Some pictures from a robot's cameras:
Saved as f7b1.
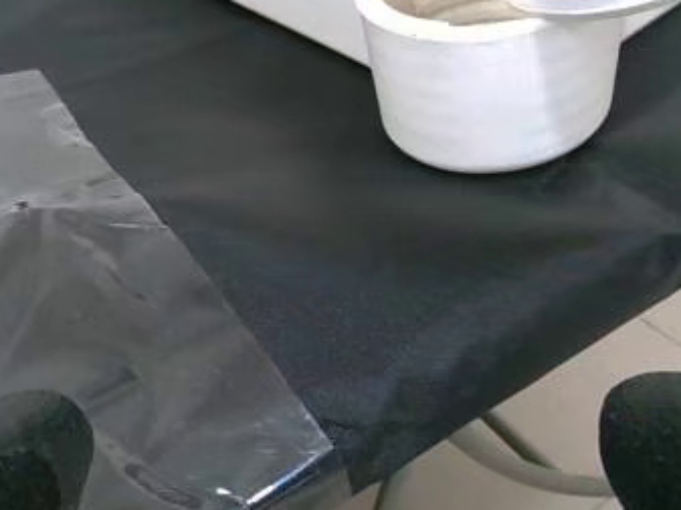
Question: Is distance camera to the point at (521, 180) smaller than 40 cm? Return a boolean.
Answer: true

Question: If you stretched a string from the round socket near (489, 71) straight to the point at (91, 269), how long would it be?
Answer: 9.6 cm

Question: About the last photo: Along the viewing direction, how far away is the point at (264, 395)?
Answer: 15.1 cm

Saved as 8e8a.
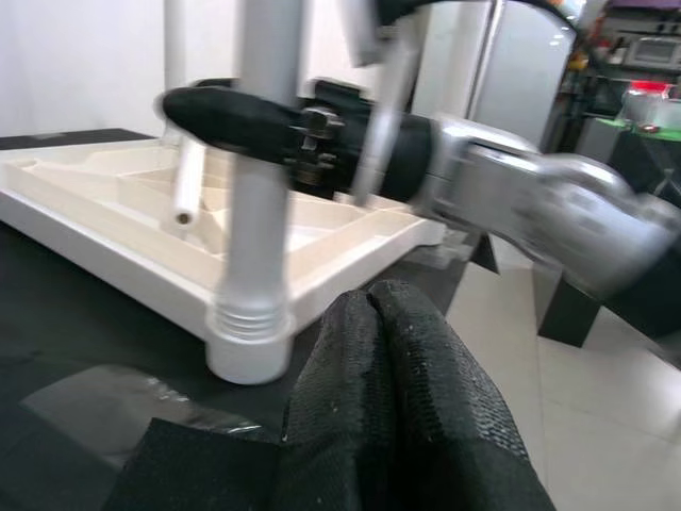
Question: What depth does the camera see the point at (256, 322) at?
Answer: 25.7 cm

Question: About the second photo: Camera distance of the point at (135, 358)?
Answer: 26.2 cm

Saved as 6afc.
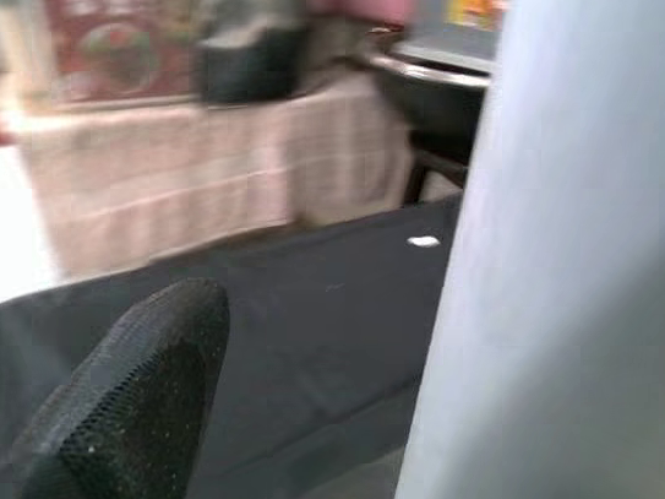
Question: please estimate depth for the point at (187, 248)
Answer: 77.3 cm

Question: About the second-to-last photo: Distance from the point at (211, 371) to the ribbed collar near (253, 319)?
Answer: 4.4 cm

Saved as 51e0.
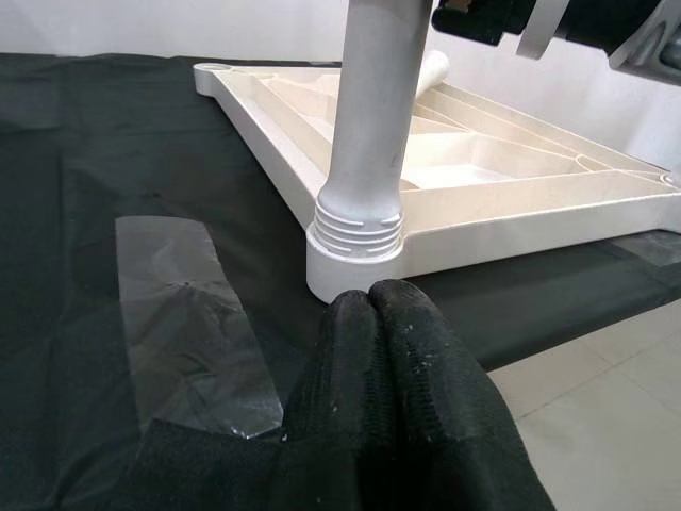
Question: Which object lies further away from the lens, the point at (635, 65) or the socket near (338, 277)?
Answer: the socket near (338, 277)

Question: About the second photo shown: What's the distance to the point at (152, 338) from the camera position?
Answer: 28.1 cm

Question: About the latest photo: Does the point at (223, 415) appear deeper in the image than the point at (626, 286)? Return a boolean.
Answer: false

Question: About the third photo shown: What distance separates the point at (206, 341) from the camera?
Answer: 8.2 cm

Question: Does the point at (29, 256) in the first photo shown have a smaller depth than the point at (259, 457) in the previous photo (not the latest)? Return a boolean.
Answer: true

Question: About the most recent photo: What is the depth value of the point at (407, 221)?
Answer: 24.8 cm

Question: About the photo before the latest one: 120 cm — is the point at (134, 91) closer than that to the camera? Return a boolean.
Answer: true

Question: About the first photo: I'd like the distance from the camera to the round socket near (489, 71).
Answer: 17.6 cm

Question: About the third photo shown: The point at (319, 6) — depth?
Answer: 83.5 cm

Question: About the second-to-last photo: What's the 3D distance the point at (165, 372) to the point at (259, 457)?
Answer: 17.1 cm

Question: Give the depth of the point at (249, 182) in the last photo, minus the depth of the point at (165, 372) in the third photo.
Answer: 29.2 cm

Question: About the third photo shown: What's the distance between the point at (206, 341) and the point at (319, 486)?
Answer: 15.8 cm

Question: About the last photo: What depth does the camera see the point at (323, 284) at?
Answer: 23.2 cm

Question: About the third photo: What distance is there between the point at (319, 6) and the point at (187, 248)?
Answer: 46.0 cm

